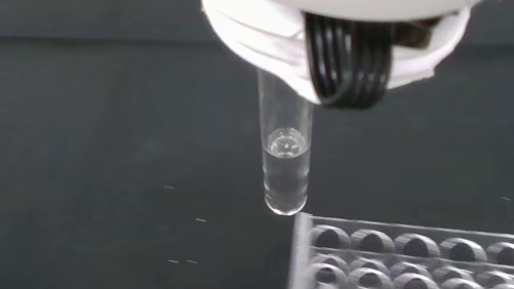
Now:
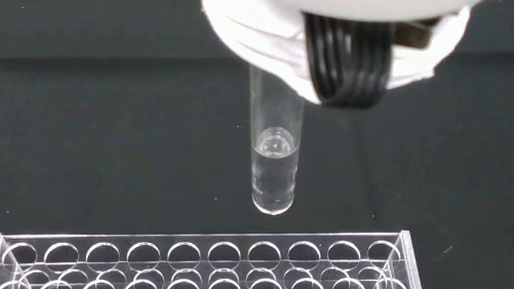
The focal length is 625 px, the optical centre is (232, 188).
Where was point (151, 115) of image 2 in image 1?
[428, 104]
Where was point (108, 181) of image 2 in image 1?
[385, 171]
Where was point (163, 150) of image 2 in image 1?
[444, 141]
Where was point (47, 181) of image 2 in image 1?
[323, 167]
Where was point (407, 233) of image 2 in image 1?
out of view
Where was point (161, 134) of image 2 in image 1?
[441, 125]
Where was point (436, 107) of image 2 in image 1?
out of view
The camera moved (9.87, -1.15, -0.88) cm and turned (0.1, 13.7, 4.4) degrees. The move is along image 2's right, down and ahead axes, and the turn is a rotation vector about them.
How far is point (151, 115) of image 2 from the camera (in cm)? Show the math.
Match in image 1: (428, 104)
Lens distortion: small
Without the rotation = (428, 104) rotated by (-0.1, -13.7, -4.4) degrees = (266, 100)
Shift in x = 266 - 151 = 115 px
Pixels from centre = 266 - 232 = 34 px
Depth = (focal length * move right - pixels from centre * move ahead) / shift = (625 * 9.87 - 34 * (-0.88)) / 115 = (6168.75 - (-29.92)) / 115 = 6198.67 / 115 = 53.9 cm
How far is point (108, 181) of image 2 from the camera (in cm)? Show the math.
Match in image 1: (385, 171)
Lens distortion: small
Without the rotation = (385, 171) rotated by (-0.1, -13.7, -4.4) degrees = (231, 167)
Shift in x = 231 - 108 = 123 px
Pixels from centre = 231 - 232 = -1 px
Depth = (focal length * move right - pixels from centre * move ahead) / shift = (625 * 9.87 - (-1) * (-0.88)) / 123 = (6168.75 - 0.88) / 123 = 6167.87 / 123 = 50.1 cm
